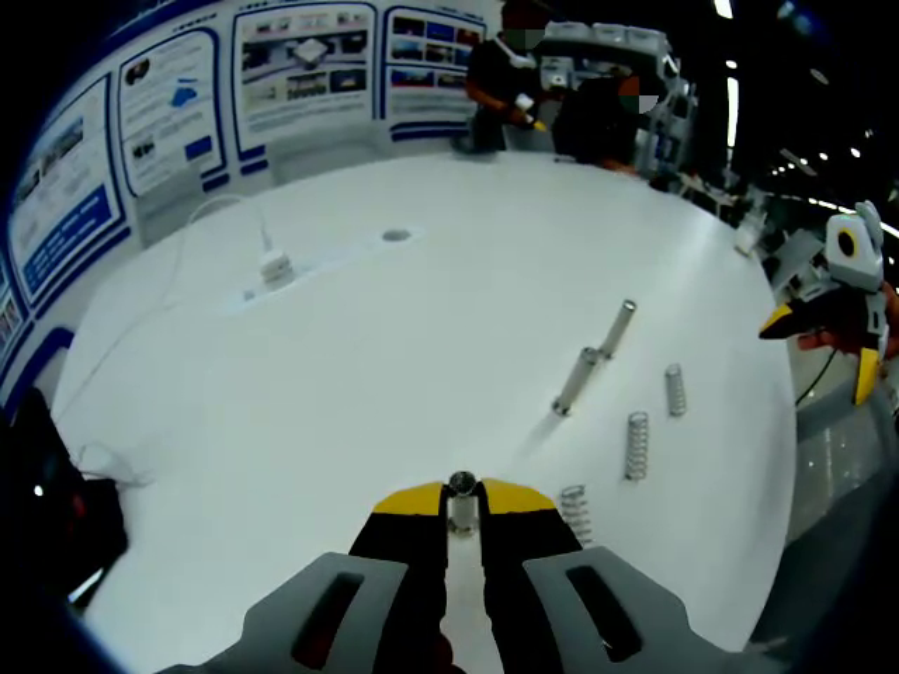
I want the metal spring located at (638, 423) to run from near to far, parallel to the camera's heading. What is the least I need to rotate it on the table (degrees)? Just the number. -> 17
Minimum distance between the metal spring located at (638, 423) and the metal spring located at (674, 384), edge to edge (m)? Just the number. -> 0.032
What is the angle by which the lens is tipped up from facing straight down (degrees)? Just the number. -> 46
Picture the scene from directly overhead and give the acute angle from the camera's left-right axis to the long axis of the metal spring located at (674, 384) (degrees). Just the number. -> 74
